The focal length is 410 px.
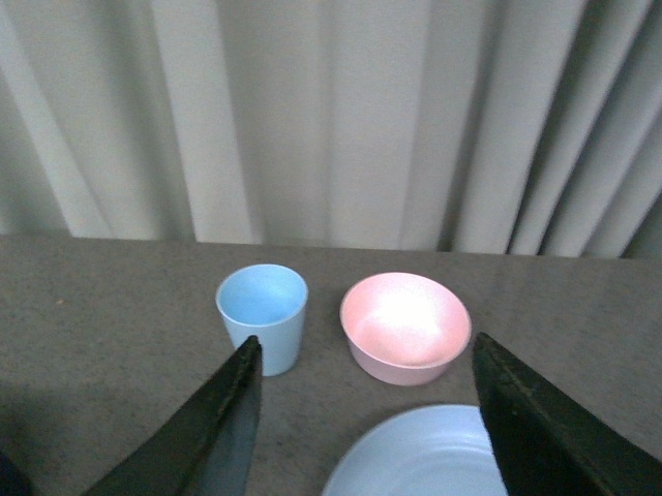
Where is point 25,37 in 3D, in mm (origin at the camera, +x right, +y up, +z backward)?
(-286, 202, -382)

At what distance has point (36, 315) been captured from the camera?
17.25 inches

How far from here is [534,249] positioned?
533 mm

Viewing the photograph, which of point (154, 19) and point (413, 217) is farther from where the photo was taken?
point (413, 217)

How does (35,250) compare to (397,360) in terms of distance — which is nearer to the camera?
(397,360)

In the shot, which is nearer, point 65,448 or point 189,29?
point 65,448

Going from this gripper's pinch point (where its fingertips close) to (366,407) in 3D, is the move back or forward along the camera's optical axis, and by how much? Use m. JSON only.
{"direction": "forward", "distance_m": 0.252}

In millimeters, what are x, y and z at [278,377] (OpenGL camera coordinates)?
(-48, -115, -378)

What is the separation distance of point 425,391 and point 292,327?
0.135m

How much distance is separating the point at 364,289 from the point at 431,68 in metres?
0.224

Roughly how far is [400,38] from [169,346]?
36.4 centimetres

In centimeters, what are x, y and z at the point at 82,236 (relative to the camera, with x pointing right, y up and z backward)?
(-33.6, 2.3, -55.1)

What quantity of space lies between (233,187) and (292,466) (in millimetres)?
305

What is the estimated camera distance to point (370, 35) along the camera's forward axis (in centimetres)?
37.0

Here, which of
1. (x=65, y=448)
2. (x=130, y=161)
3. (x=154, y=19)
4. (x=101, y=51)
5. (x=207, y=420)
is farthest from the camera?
(x=130, y=161)

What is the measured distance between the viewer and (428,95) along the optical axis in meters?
0.407

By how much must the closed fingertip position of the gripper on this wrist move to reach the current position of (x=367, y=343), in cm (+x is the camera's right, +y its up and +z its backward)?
(2.8, -6.7, -30.5)

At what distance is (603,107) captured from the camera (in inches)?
16.64

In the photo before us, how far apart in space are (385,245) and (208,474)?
474 millimetres

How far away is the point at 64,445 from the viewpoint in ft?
1.071

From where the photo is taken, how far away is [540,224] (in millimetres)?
506

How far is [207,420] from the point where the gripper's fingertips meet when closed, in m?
0.042

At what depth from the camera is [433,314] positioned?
41.5cm

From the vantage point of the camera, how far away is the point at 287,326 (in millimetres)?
330

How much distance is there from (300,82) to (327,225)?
0.598 ft

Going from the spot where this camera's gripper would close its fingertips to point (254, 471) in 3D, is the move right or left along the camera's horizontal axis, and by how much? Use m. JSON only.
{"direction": "left", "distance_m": 0.066}

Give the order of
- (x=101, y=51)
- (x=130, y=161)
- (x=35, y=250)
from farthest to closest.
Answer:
(x=35, y=250) > (x=130, y=161) > (x=101, y=51)
